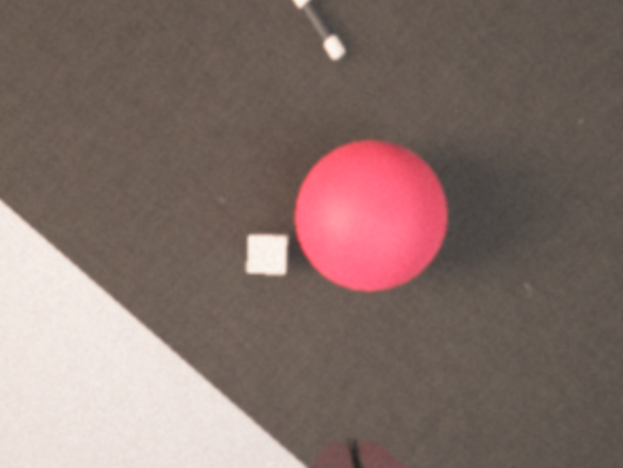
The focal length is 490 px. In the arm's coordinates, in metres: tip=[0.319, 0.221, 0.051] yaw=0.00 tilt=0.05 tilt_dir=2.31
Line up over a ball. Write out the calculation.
Ball: at (371, 215)
Where the gripper would land: (331, 313)
Error right in the image: about 0.013 m
Error up in the image: about 0.058 m
Image right, in the arm's axes = (cos(yaw), sin(yaw)) = (cos(0.00), sin(0.00)) = (1.000, 0.000)
Image up, in the arm's axes = (-sin(yaw), cos(yaw)) = (0.000, 1.000)
Move = error right * image right + error up * image up = 0.013 * (1.000, 0.000) + 0.058 * (0.000, 1.000) = (0.013, 0.058) m
Target = tip + move = (0.319, 0.221) + (0.013, 0.058) = (0.332, 0.279) m
Length of the move = sqrt(0.013^2 + 0.058^2) = 0.059 m
Lined up to begin with (within 0.02 m)? 0.059 >= 0.02, so no
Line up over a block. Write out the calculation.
Block: at (266, 252)
Where the gripper would land: (331, 313)
Error right in the image: about -0.034 m
Error up in the image: about 0.037 m
Image right, in the arm's axes = (cos(yaw), sin(yaw)) = (cos(0.00), sin(0.00)) = (1.000, 0.000)
Image up, in the arm's axes = (-sin(yaw), cos(yaw)) = (0.000, 1.000)
Move = error right * image right + error up * image up = -0.034 * (1.000, 0.000) + 0.037 * (0.000, 1.000) = (-0.034, 0.037) m
Target = tip + move = (0.319, 0.221) + (-0.034, 0.037) = (0.285, 0.258) m
Length of the move = sqrt((-0.034)^2 + 0.037^2) = 0.050 m
Lined up to begin with (within 0.02 m)? 0.050 >= 0.02, so no
